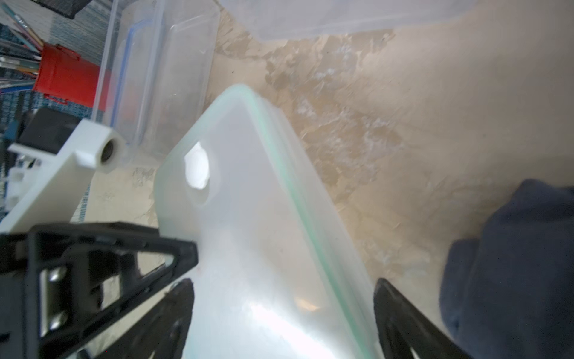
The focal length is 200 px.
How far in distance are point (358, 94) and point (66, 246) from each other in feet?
0.748

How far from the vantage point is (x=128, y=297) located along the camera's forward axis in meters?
0.127

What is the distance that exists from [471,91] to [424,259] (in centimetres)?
11.6

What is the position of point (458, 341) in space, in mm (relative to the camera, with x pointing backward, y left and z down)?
(-107, -93, 81)

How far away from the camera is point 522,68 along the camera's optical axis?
0.130m

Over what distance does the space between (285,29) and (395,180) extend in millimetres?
180

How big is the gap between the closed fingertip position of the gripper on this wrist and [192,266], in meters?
0.086

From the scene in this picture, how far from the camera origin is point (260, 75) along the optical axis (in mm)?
249

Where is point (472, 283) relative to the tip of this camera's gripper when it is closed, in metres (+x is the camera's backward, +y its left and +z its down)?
(-0.013, -0.100, 0.002)

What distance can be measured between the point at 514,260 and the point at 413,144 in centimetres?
8.6

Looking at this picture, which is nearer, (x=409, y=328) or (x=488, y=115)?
(x=409, y=328)

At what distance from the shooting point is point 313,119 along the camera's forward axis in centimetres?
20.6

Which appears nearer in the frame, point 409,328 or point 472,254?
point 409,328

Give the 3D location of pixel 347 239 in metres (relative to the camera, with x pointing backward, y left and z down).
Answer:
(-0.176, -0.056, 0.050)

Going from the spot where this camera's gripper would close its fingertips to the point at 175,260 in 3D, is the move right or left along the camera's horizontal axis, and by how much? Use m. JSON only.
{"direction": "left", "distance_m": 0.076}

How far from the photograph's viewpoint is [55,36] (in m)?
0.494

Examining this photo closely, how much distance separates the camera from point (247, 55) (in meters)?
0.265

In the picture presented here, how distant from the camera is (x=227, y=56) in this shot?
11.19 inches

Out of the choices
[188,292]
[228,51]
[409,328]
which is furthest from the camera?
[228,51]

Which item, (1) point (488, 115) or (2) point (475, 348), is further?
(1) point (488, 115)

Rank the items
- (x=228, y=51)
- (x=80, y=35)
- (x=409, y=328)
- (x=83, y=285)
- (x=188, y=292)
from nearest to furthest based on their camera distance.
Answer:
(x=409, y=328) < (x=188, y=292) < (x=83, y=285) < (x=228, y=51) < (x=80, y=35)

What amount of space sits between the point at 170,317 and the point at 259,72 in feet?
0.804

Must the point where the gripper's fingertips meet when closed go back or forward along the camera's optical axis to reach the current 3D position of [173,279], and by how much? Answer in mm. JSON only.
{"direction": "forward", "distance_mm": 45}

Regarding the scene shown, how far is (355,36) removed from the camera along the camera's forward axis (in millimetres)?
191

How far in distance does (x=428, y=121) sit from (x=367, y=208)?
7.7 cm

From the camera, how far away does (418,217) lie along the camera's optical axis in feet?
0.497

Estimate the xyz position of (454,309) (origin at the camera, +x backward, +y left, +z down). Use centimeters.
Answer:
(-11.6, -9.8, 7.0)
